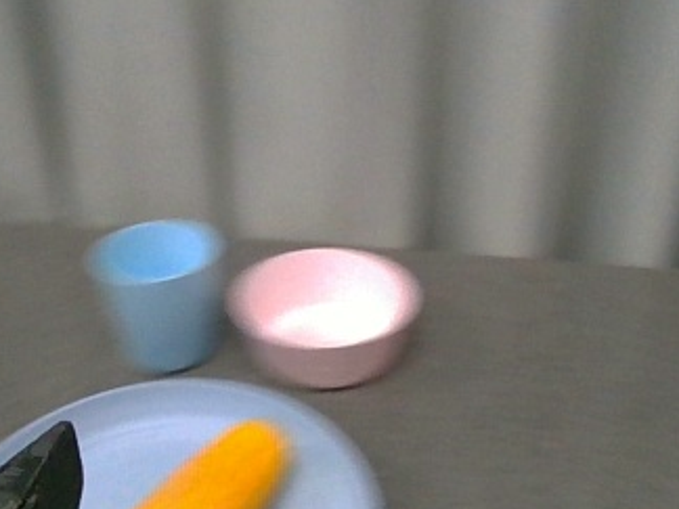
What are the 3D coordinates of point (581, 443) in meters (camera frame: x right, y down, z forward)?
(0.145, 0.113, 0.498)

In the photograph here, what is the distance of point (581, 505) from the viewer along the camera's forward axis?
17.99 inches

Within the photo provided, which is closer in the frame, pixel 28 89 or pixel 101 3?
pixel 101 3

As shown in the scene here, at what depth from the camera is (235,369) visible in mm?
556

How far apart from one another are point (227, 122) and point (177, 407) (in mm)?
280

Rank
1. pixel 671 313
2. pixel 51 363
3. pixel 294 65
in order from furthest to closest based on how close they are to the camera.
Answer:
1. pixel 294 65
2. pixel 671 313
3. pixel 51 363

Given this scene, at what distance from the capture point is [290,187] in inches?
28.55

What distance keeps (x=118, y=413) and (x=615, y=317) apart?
35.7 cm

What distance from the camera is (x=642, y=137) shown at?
2.165 ft

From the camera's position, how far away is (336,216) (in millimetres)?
733

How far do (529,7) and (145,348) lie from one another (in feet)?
1.217

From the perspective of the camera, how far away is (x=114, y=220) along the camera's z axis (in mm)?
713

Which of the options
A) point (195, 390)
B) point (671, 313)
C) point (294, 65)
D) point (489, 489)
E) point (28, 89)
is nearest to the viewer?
point (489, 489)

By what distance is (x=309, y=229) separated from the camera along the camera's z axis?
2.443ft

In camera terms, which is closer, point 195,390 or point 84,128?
point 195,390

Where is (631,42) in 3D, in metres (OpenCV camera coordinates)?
(0.217, -0.158, 0.620)

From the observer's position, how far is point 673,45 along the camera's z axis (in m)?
0.621

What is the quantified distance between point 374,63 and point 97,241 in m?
0.266

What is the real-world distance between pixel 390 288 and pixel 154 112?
26.1 cm

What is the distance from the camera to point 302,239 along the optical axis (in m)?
0.743

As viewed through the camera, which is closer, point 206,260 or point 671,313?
point 206,260

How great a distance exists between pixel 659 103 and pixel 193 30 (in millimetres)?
367

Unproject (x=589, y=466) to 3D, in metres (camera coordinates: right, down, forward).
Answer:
(0.145, 0.123, 0.483)
